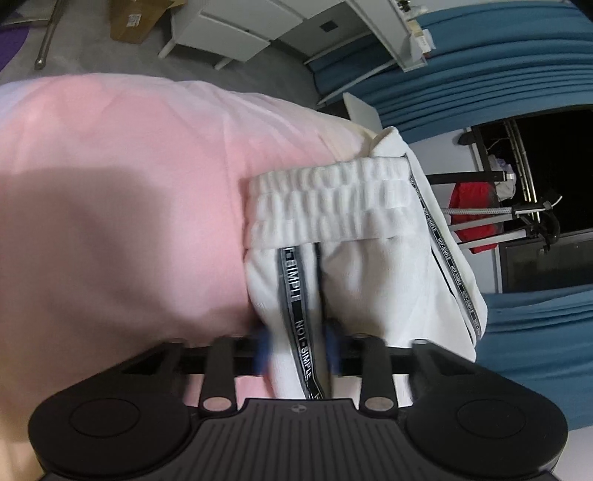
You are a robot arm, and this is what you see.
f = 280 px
Query: So how far is the spot at 310,61 from the spot at 332,91 (cm)? Digits only.
Result: 31
Query: Guess how far the spot at 512,366 is from the lens. Report lengths in cm. Digits only.
Result: 143
Query: Verify: the spot at 514,114 has smaller depth from the camera than the spot at 310,61. (yes/no)
Result: Yes.
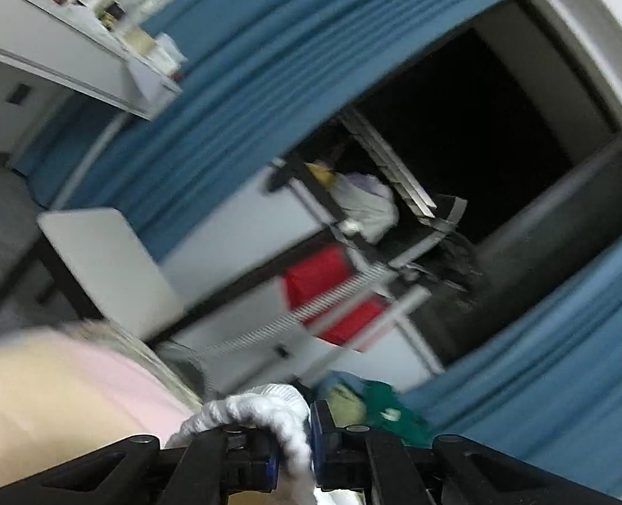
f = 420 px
Query: So how far is the spot at 520,124 from the spot at 406,75 (cm)? Digits only.
Result: 59
Query: Guess how far the spot at 34,304 is from the lens. Report lengths in cm. Digits only.
Result: 119
Query: Verify: the spot at 612,279 has smaller depth from the camera than the spot at 520,124. (yes/no)
Result: Yes.
